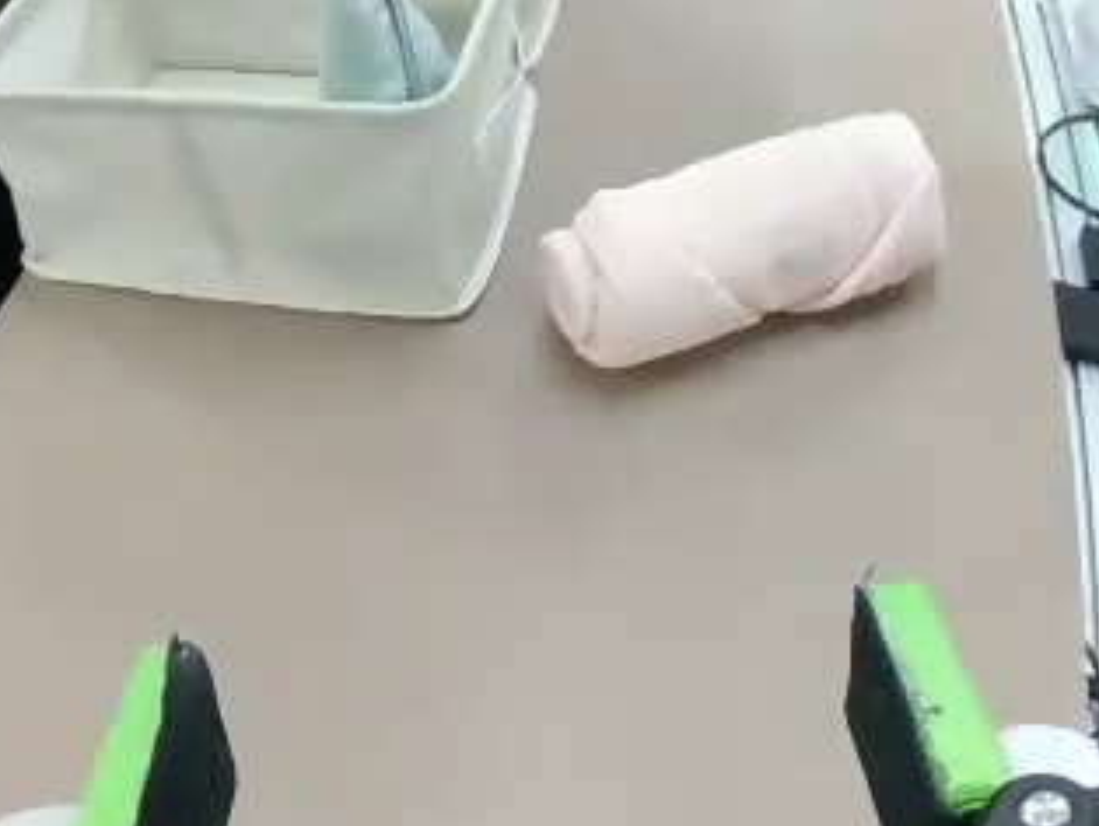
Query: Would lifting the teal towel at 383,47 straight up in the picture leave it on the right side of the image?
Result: no
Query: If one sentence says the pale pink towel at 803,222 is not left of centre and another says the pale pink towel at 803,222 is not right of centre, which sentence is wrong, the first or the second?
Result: the second
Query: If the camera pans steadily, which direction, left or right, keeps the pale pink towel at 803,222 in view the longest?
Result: right
